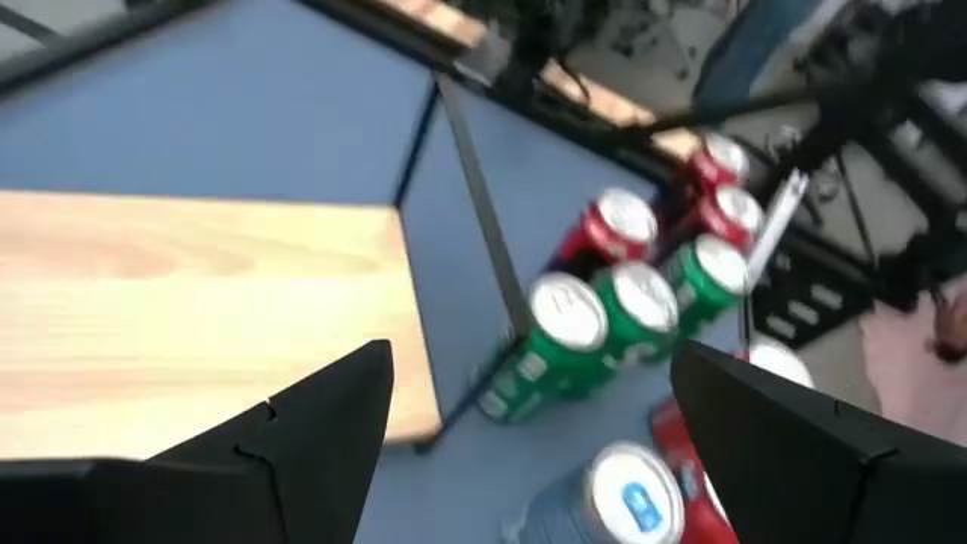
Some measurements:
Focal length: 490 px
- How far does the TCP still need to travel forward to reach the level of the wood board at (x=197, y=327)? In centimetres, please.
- 18.6 centimetres
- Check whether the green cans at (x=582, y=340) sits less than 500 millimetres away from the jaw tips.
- Yes
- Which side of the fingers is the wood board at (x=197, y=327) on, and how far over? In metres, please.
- 0.198 metres to the left
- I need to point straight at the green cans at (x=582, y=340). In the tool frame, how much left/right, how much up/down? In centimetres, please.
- 5.0 centimetres to the right, then 9.2 centimetres down
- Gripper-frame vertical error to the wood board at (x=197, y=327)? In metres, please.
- 0.083 metres down
